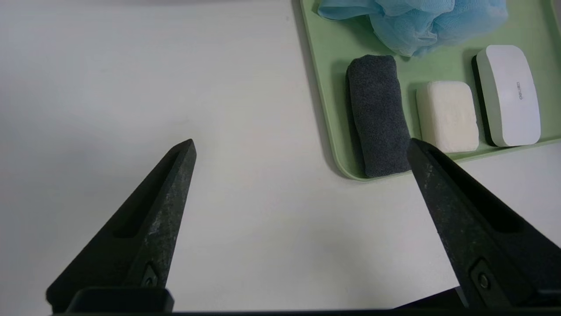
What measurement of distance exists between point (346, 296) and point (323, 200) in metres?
0.103

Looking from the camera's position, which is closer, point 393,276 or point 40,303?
point 40,303

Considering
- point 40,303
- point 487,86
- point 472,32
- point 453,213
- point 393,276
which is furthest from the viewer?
point 487,86

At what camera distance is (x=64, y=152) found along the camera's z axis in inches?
10.22

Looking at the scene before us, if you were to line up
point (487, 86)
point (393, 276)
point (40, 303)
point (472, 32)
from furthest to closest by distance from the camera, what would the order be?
point (487, 86)
point (393, 276)
point (472, 32)
point (40, 303)

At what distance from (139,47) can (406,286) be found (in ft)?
1.262

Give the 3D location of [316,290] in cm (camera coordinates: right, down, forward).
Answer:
(4.0, 13.9, 29.2)

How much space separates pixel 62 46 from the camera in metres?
0.271

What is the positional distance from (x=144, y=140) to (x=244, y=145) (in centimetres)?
9.8

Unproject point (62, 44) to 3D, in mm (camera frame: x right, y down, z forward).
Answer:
(-209, -108, 271)

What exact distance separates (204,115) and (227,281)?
0.167 metres

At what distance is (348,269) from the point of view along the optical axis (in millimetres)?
302

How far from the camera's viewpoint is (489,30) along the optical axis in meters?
0.267

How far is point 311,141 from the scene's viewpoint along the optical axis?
312mm

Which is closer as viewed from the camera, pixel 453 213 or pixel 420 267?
pixel 453 213

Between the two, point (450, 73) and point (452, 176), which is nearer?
point (452, 176)

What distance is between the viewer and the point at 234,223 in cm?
28.3

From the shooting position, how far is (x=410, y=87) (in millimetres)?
346

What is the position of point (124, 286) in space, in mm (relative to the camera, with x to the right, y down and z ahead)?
(-33, 29, 61)

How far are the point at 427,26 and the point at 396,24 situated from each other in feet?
0.103

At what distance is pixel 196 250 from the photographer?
27.2cm

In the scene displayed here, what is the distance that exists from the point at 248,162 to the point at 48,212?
0.609 ft

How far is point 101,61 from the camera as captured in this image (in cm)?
27.7
